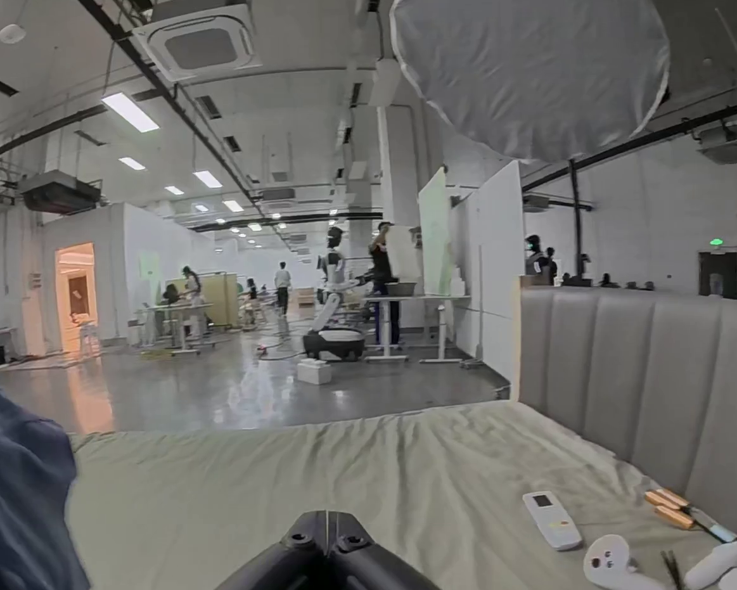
The camera depth at point x=189, y=166 is 698 cm.
From the camera's viewpoint, the closer of point x=197, y=256 and point x=464, y=357 is point x=464, y=357.
The estimated depth of point x=211, y=232 from the camera is 722 cm.
Looking through the camera, point x=461, y=279 is about 380 cm away.
Checking point x=578, y=225 against point x=90, y=384, the farther from the camera turns out to be point x=90, y=384.
